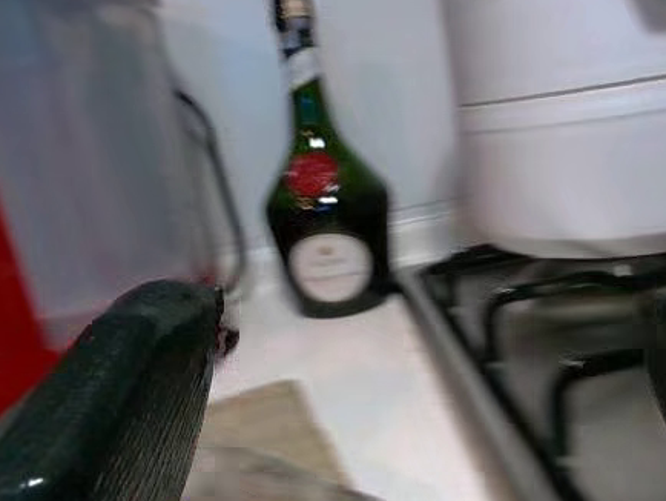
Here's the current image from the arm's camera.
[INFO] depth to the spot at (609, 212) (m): 0.330
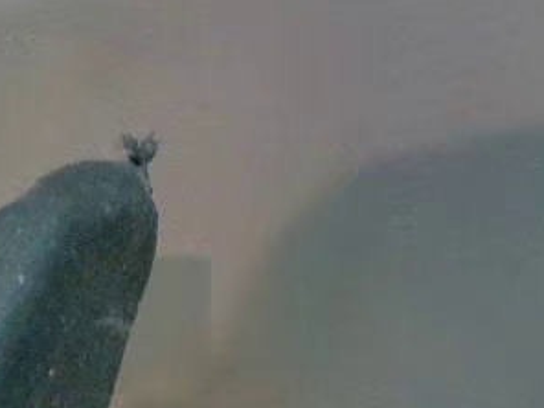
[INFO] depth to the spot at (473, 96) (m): 0.215
